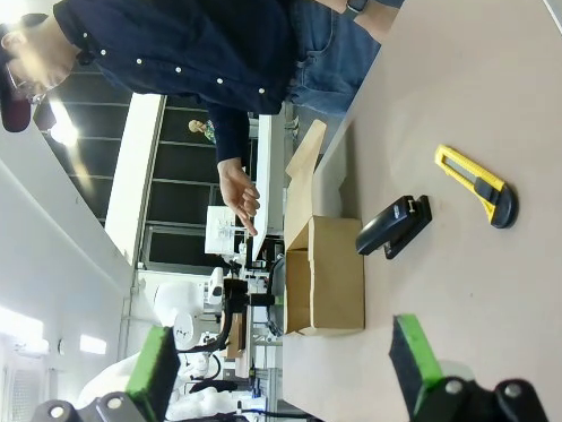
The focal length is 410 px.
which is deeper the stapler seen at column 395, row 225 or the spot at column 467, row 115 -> The stapler seen at column 395, row 225
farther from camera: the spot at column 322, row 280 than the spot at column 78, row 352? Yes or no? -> No
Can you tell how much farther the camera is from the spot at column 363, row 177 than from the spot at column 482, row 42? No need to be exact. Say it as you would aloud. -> Thirteen inches
